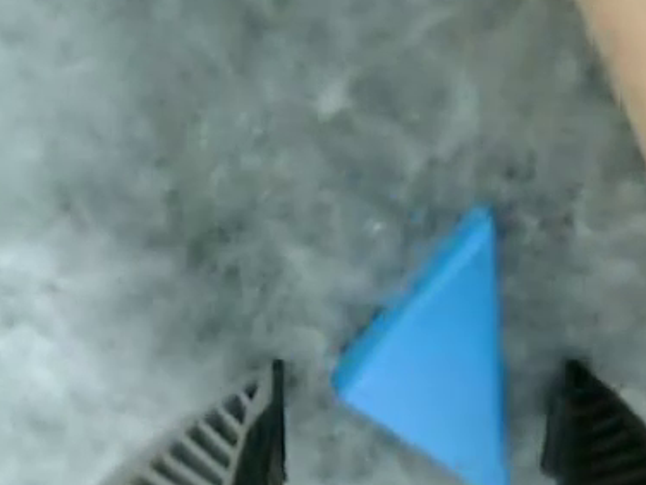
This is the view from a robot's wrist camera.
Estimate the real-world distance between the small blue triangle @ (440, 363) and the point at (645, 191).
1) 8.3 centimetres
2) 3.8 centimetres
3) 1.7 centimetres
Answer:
2) 3.8 centimetres
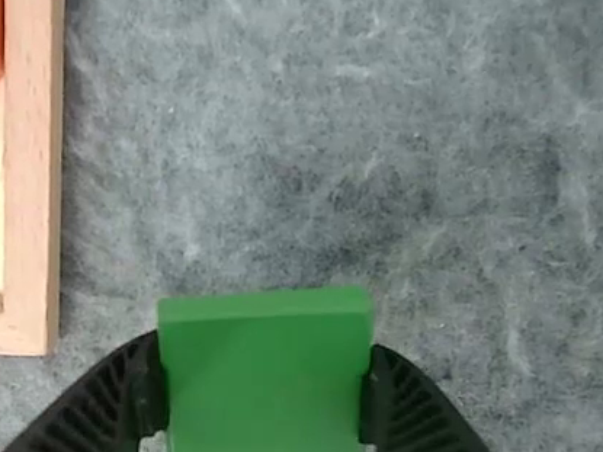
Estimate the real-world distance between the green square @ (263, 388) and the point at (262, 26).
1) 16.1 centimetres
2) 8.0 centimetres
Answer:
2) 8.0 centimetres
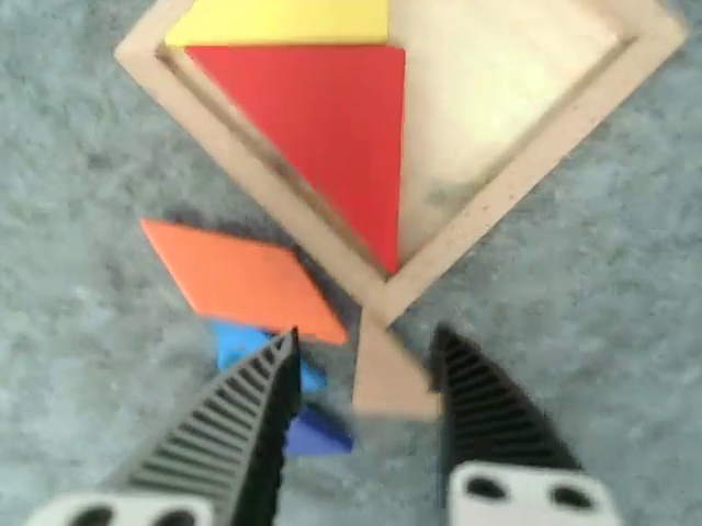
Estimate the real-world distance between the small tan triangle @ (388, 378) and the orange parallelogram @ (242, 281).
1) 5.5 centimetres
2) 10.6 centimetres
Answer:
1) 5.5 centimetres
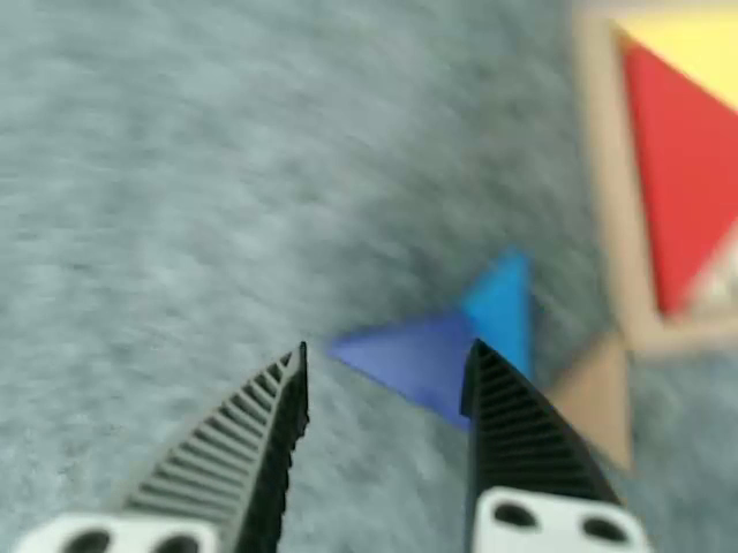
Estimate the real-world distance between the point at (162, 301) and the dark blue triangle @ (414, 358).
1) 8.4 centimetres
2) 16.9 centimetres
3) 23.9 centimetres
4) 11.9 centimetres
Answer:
1) 8.4 centimetres
